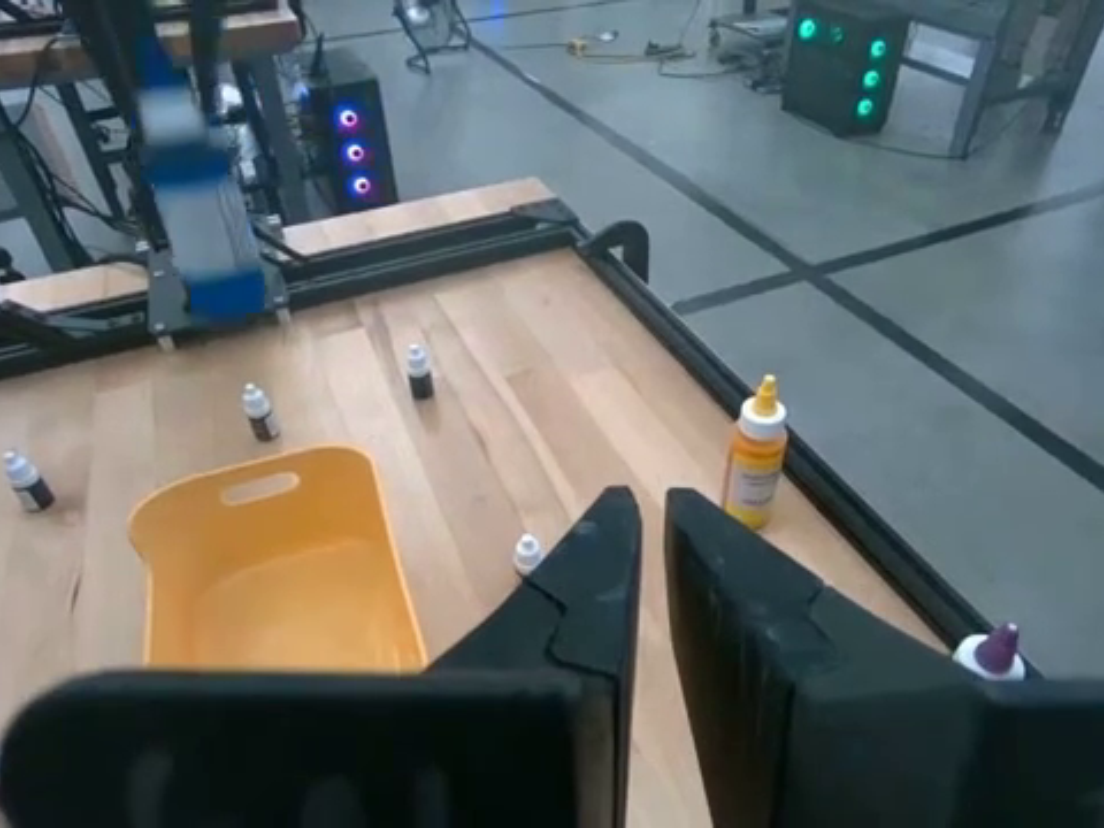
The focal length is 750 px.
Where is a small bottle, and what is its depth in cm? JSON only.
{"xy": [21, 474], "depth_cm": 52.4}
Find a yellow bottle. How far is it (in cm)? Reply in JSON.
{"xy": [757, 440], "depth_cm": 46.7}
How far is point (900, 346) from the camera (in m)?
2.077
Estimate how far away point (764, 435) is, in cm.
46.4
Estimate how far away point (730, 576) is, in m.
0.078
